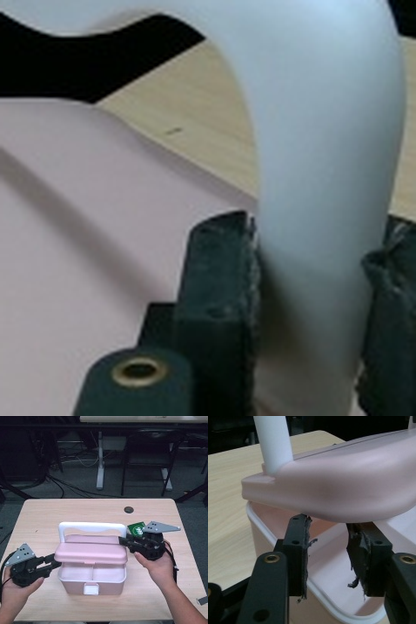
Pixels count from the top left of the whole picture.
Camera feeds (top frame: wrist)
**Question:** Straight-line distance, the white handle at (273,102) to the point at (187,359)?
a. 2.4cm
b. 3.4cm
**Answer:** b

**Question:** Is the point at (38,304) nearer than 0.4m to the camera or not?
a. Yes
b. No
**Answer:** a

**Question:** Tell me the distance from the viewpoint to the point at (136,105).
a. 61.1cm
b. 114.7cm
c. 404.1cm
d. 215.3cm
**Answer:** a

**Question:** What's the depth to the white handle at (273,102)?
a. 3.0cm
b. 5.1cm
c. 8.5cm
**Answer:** c

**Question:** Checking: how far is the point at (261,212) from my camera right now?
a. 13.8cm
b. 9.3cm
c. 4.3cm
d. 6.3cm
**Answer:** b

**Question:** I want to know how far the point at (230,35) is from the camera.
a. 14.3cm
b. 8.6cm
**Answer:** b

